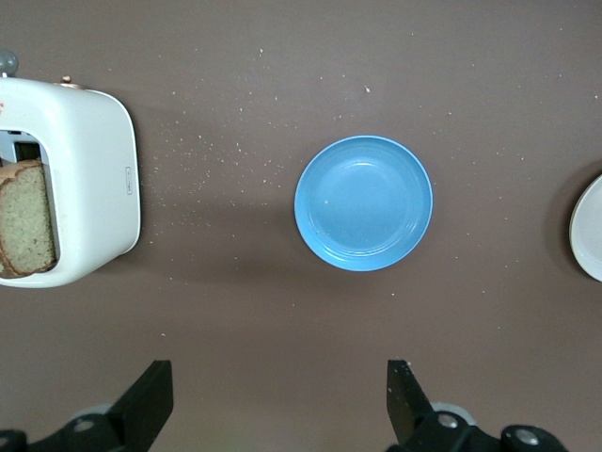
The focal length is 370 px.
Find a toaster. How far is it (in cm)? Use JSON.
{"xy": [88, 179], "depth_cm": 39.9}
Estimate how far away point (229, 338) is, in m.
0.599
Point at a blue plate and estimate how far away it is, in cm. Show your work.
Pixel: (365, 202)
Opposite edges: (293, 203), (433, 203)
Apparent size = 433 - 293 = 140 px
Real size: about 20.0 cm
Distance from the camera = focal length * real size / apparent size = 370 * 20.0 / 140 = 52.9 cm
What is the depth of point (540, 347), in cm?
60.7
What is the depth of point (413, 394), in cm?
12.0
